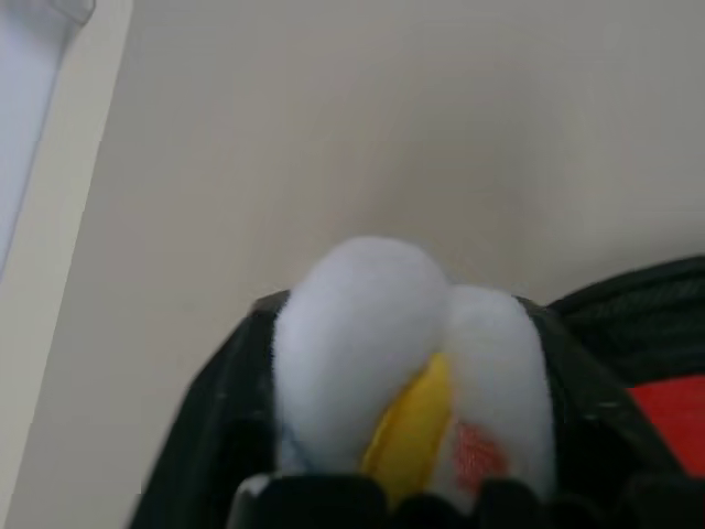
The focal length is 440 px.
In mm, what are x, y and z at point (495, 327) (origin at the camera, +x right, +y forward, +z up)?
(22, 67, -9)

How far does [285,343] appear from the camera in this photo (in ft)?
0.207

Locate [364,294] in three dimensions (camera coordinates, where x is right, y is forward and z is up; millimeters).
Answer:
(1, 62, -4)

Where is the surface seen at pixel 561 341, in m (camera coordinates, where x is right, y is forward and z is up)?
(0.034, 0.072, -0.012)

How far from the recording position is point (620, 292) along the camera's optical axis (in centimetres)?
9.9

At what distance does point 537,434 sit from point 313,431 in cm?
3.2

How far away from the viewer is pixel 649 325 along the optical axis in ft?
0.307

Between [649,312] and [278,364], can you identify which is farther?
[649,312]

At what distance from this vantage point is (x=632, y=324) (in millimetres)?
95

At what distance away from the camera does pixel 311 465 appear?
60 millimetres

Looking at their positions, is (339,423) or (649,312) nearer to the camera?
(339,423)

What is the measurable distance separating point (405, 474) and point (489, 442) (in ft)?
0.042

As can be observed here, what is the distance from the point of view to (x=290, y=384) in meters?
0.061

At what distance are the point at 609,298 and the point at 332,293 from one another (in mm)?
72

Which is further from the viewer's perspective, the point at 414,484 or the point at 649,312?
the point at 649,312

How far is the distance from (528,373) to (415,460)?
2.2 cm

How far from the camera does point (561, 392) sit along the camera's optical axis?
0.062m

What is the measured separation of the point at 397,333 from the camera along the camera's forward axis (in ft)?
0.203

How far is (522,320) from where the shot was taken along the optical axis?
2.83 inches
